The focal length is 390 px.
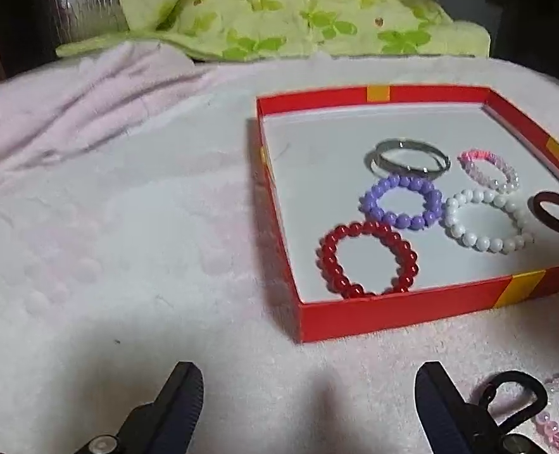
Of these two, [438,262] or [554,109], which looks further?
[554,109]

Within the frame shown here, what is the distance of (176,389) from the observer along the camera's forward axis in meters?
0.10

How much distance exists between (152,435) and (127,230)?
23.1 centimetres

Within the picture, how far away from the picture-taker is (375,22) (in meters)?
0.67

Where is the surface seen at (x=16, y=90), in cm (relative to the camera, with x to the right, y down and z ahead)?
(-41.9, -22.9, 49.0)

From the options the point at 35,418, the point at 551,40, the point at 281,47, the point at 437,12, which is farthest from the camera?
the point at 551,40

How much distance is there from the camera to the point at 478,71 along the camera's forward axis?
53.1cm

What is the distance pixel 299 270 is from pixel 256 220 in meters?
0.07

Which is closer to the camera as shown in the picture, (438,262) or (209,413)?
(209,413)

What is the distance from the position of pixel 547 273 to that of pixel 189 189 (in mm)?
267

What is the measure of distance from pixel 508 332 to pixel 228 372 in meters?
0.15

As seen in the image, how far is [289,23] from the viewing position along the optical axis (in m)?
0.66

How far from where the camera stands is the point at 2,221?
1.089 feet

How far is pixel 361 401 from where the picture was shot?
0.17 m

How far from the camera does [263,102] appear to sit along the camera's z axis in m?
0.37

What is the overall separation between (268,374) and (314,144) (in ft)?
0.70

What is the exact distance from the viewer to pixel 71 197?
1.105 feet

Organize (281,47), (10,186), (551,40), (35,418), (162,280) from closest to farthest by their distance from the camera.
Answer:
(35,418) < (162,280) < (10,186) < (281,47) < (551,40)

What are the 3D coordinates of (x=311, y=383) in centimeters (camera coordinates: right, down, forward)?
(1.5, 7.6, 17.9)

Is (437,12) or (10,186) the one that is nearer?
(10,186)

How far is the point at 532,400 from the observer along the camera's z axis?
0.15 meters

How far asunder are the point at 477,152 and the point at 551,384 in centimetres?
21.3

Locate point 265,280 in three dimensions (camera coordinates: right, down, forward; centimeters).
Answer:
(-0.9, 3.3, 23.4)
